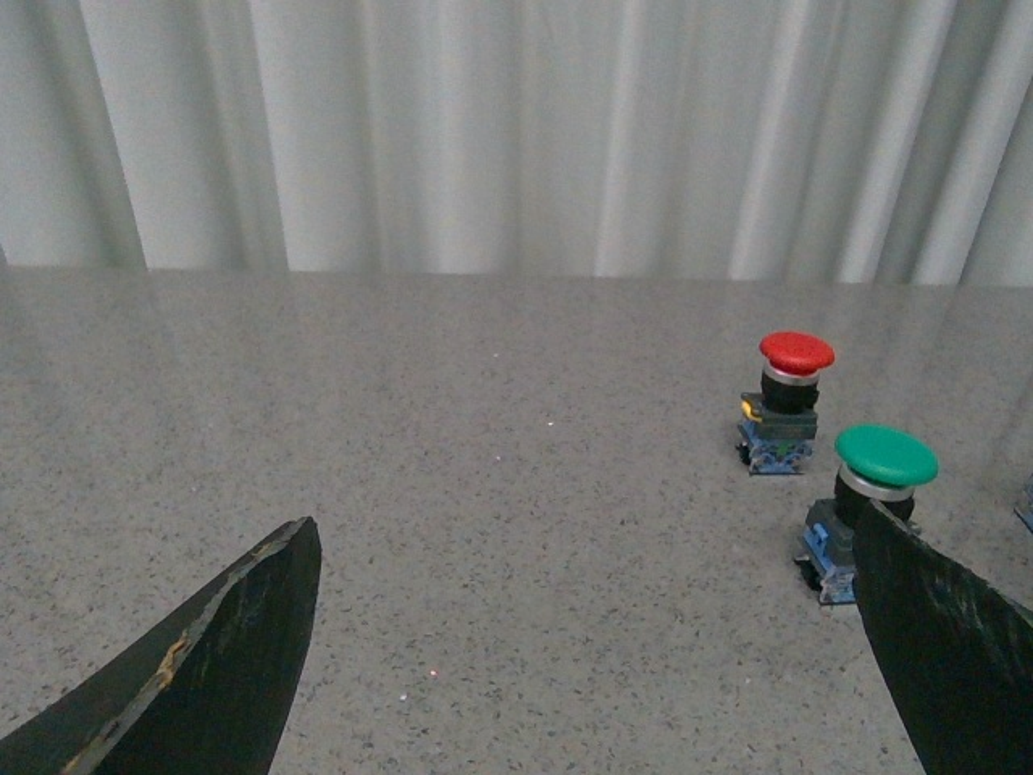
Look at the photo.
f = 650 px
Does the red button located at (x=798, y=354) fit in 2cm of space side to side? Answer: No
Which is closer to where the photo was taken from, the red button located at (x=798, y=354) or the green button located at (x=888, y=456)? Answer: The green button
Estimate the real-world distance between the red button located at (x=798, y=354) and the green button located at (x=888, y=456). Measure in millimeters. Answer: 89mm
